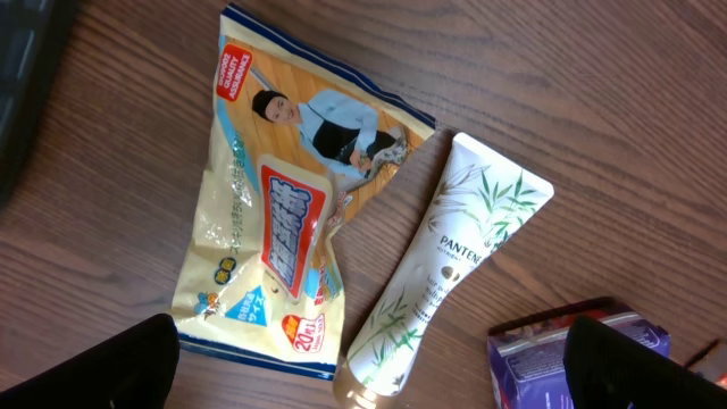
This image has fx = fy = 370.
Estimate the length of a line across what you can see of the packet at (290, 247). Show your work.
True size ≈ 21.8 cm
Edges: (266, 367), (330, 58)
Size in the image = sqrt((330 - 266)^2 + (367 - 58)^2) = 316 px
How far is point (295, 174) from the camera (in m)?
0.202
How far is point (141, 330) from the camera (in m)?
0.082
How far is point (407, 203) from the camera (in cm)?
27.3
